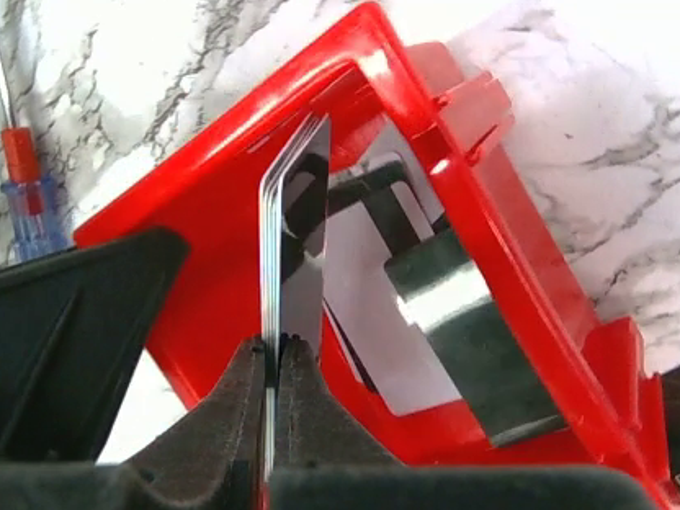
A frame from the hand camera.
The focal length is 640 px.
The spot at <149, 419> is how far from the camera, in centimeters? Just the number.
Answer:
33.4
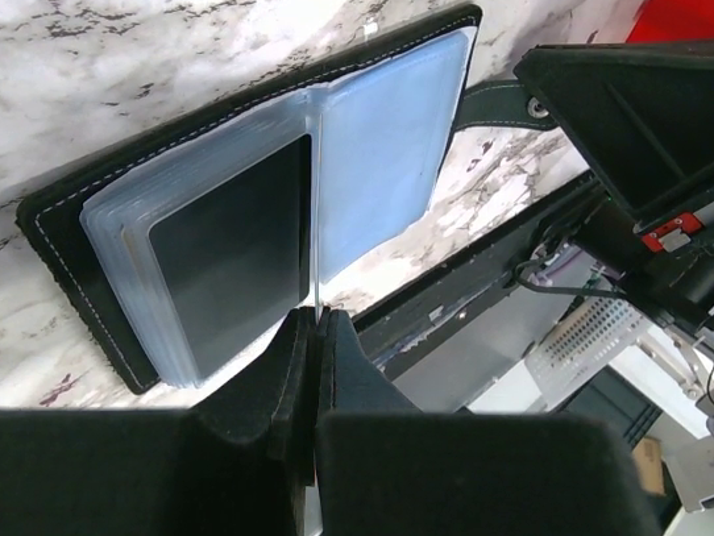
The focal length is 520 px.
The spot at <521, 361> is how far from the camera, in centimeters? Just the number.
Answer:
111.4
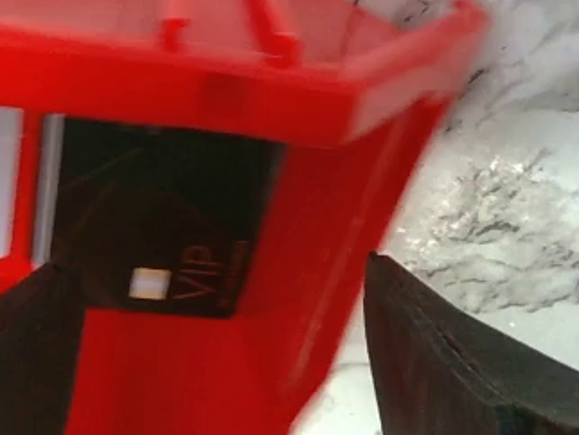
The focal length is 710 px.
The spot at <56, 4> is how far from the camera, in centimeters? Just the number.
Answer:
10.4
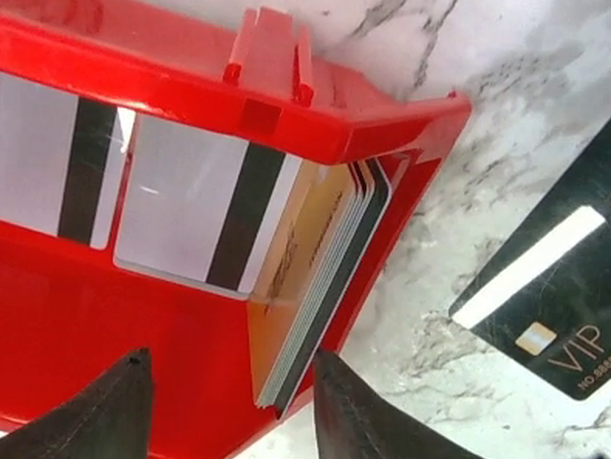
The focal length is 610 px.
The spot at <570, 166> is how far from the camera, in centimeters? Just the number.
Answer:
18.3
